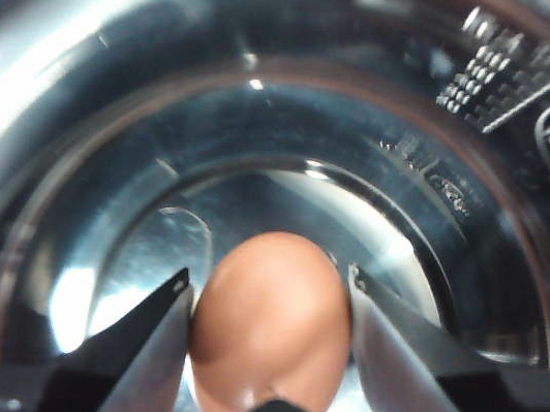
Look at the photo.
Query: Point (83, 268) from the reddish-brown egg at pixel (268, 327), distance in inches? No need to be exact.
Result: 4 inches
Query: Out of point (83, 268) and the reddish-brown egg at pixel (268, 327), which is closer in?
Options: point (83, 268) | the reddish-brown egg at pixel (268, 327)
Result: the reddish-brown egg at pixel (268, 327)
Query: Is it the case that point (539, 186) is closer to the camera than point (141, 81)?
Options: No | Yes
Result: Yes
Query: which is nearer, point (360, 282) or point (395, 338)
Options: point (360, 282) | point (395, 338)
Result: point (395, 338)
Query: what depth is point (98, 131) at
Options: 6 inches | 3 inches
Result: 6 inches
Query: Checking: how far is point (141, 81) from point (360, 282)?
Options: 7 inches | 2 inches | 4 inches
Result: 4 inches
